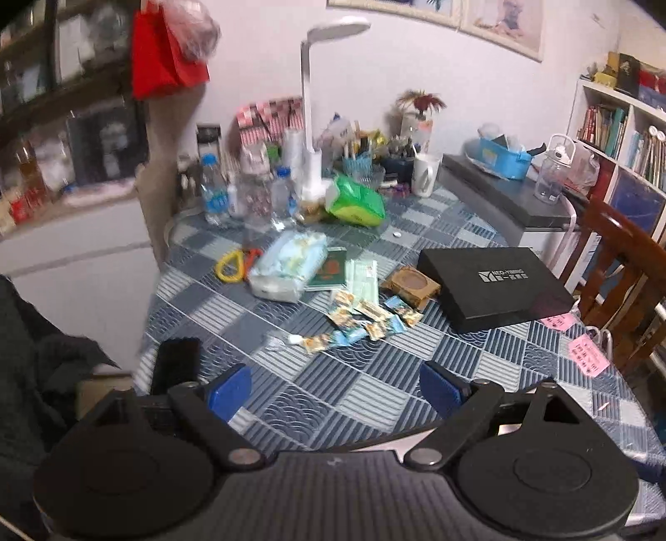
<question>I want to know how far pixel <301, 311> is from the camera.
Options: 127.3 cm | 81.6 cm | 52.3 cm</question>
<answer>52.3 cm</answer>
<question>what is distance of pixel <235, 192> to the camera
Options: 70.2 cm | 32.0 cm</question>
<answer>70.2 cm</answer>
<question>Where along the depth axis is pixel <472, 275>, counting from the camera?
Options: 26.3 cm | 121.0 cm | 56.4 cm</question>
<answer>56.4 cm</answer>
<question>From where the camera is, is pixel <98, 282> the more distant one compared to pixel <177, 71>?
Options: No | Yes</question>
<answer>Yes</answer>
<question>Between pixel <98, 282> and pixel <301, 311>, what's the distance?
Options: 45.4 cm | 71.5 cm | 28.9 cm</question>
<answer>71.5 cm</answer>
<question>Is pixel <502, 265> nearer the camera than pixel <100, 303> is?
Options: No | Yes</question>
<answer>Yes</answer>
